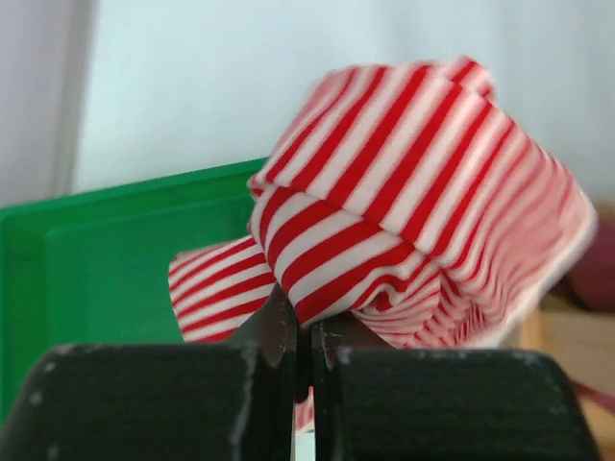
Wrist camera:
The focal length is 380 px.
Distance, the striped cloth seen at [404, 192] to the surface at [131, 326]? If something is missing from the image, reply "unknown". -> 40 cm.
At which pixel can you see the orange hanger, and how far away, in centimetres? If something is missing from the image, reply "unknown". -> unknown
